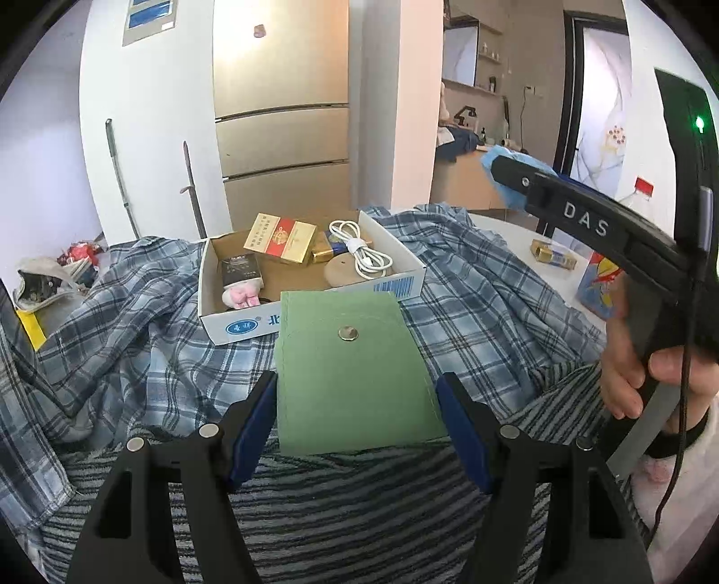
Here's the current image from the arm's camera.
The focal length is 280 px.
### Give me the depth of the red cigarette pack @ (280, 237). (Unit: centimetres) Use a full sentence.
The red cigarette pack @ (280, 237) is at a depth of 35.1 cm.

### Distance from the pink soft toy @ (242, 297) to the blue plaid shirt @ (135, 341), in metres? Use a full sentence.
The 3D distance between the blue plaid shirt @ (135, 341) and the pink soft toy @ (242, 297) comes to 0.140 m.

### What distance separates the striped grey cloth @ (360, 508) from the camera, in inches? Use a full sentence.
The striped grey cloth @ (360, 508) lies at roughly 5.0 in from the camera.

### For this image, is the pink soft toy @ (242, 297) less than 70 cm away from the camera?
yes

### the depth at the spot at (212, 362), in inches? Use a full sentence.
The distance between the lens and the spot at (212, 362) is 9.4 in.

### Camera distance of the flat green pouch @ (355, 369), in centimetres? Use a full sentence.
The range from the camera to the flat green pouch @ (355, 369) is 12.3 cm.

